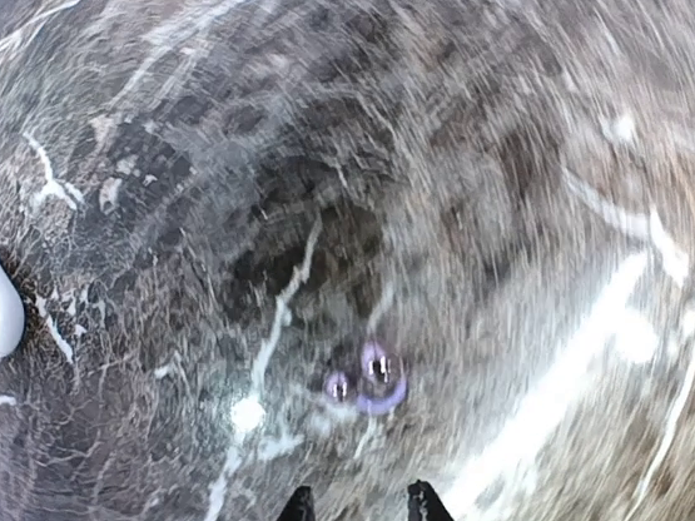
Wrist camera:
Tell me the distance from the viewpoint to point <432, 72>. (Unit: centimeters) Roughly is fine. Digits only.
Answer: 16
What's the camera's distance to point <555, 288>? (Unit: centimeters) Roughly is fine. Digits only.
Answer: 15
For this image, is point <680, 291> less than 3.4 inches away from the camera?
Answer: Nope.
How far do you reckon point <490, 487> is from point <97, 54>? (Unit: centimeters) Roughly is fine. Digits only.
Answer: 27
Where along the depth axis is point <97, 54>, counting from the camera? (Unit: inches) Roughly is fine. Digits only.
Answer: 7
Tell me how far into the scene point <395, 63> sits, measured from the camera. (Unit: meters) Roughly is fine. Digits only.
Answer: 0.16
